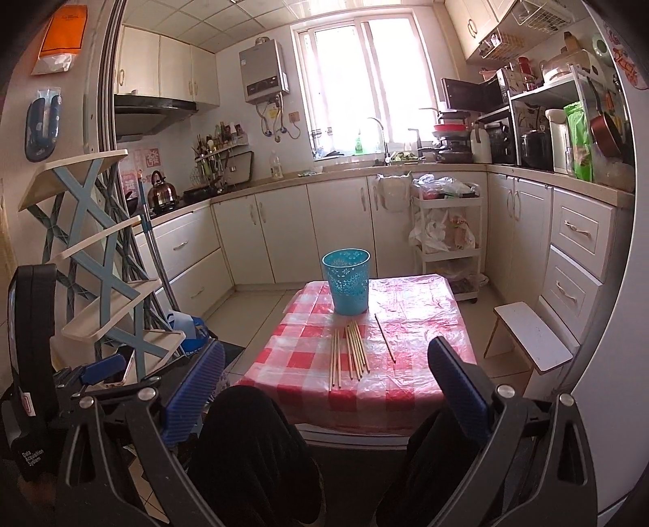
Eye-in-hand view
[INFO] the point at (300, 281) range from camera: 1.79 m.
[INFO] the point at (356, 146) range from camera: 1.81 m.
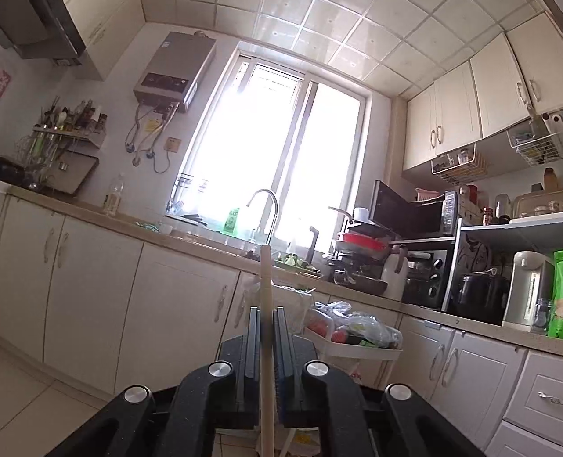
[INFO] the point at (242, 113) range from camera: 1.73 m.
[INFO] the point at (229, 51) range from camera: 1.63 m.
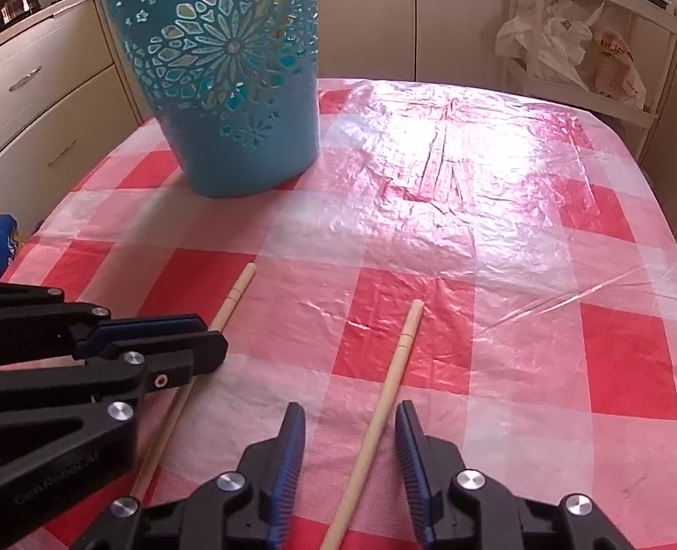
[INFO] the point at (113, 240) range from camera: 0.21 m.
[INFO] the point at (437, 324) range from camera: 0.15 m.
